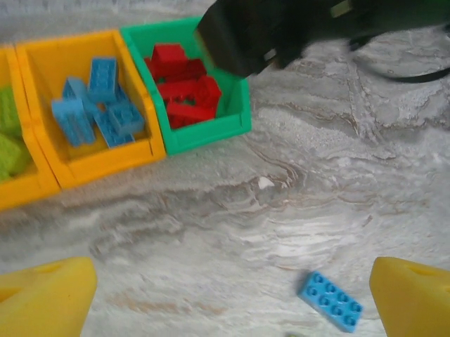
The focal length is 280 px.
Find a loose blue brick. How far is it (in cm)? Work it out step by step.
Pixel: (328, 302)
Endpoints: (320, 312), (339, 289)
Span in the image = √((339 − 320)² + (312 − 289)²) = 30 px
Real span ≈ 3.3 cm
Distance from the camera = focal length × real span / span in the image = 280 × 3.3 / 30 = 30.8 cm
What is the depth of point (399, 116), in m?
0.479
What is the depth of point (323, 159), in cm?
41.0
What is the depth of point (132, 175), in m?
0.351
